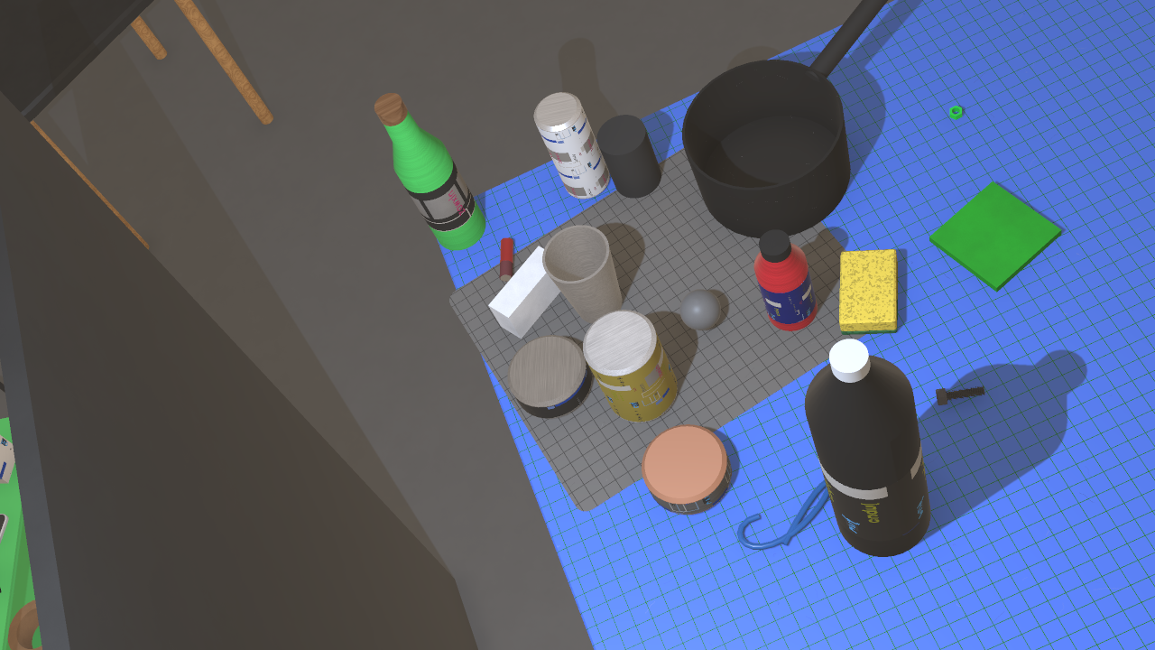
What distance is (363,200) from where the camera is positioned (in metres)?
2.938

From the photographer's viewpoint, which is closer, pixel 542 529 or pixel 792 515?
pixel 792 515

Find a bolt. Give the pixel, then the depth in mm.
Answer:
(958, 394), 1414 mm

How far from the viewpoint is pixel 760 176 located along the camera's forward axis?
5.286 feet

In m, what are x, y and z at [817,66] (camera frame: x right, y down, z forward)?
(0.255, -0.274, 1.550)

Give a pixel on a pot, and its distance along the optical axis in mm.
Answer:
[774,139], 1631 mm

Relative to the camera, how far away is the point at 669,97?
2.864 metres

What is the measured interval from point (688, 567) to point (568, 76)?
5.651 feet

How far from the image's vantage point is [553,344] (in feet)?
5.034

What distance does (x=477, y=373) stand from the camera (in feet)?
8.723

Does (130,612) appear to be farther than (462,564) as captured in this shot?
No

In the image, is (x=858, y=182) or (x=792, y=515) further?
(x=858, y=182)

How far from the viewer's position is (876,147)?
5.233 feet

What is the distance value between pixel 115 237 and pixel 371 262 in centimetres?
133.9

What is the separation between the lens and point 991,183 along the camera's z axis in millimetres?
1525

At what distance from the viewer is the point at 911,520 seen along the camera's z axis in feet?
4.303

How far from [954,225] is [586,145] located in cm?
39.8

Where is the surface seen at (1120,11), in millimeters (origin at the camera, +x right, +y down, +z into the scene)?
(594, -343, 1601)

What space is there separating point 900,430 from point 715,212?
47.7 cm
